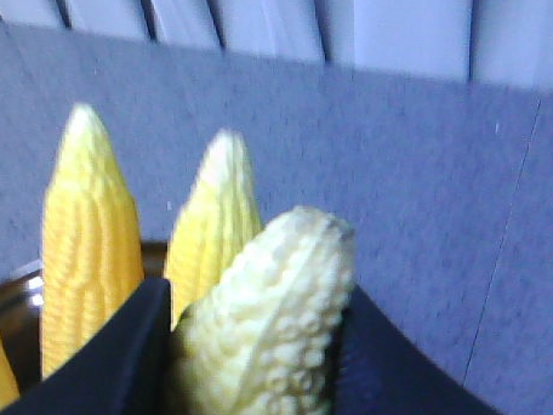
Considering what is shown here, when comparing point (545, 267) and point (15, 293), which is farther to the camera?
point (545, 267)

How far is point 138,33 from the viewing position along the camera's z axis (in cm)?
66.6

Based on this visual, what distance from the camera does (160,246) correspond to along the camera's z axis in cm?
28.8

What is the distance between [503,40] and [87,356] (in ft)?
1.580

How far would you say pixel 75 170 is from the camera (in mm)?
246

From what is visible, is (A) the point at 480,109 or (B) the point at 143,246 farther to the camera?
(A) the point at 480,109

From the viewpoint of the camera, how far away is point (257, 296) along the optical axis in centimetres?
9.7

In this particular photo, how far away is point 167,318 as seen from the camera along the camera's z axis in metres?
0.107

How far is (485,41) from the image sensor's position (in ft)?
1.621

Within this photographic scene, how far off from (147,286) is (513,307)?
328mm

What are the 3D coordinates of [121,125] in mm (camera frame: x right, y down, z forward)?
(-150, -79, 573)

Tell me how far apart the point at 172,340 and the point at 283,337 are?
0.77 inches

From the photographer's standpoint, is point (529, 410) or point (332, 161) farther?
point (332, 161)

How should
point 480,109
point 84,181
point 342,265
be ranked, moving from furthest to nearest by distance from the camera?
point 480,109
point 84,181
point 342,265

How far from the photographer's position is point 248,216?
0.759 ft

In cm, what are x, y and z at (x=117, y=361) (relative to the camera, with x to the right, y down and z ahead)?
(-2.2, 2.1, 8.3)

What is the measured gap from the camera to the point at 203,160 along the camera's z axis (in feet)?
1.721

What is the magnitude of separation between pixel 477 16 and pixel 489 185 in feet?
0.450

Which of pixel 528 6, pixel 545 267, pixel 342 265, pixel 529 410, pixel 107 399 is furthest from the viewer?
pixel 528 6

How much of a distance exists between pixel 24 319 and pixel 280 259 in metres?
0.234

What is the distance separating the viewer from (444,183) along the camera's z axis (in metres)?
0.459

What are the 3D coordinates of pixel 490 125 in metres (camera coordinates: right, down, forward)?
(0.170, -0.066, 0.489)

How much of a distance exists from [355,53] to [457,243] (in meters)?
0.215
